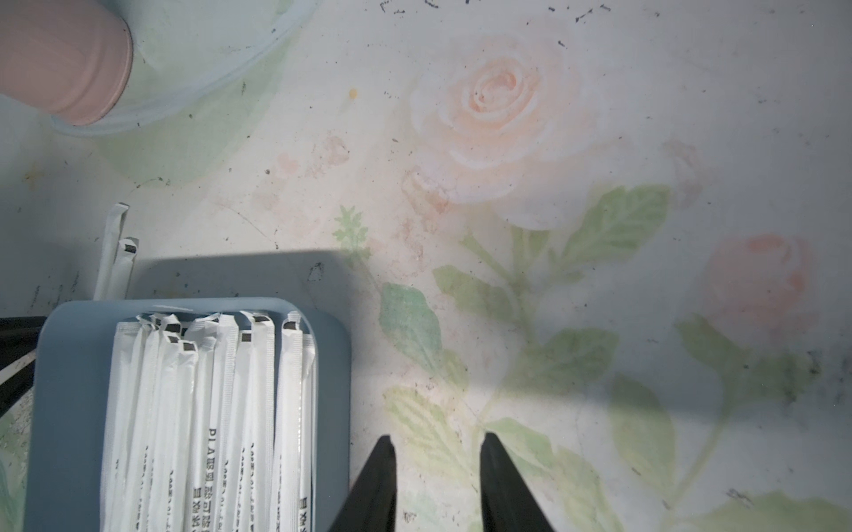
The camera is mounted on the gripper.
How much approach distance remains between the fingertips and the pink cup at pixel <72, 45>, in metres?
Around 0.189 metres forward.
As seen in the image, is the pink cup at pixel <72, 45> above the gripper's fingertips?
Yes.
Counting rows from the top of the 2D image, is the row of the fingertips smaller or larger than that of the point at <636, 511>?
The row number is smaller for the fingertips.
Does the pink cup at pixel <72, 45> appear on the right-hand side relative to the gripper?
no
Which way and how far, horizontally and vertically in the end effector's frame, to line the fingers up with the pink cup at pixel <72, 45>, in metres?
Shift 0.251 metres left and 0.128 metres up.
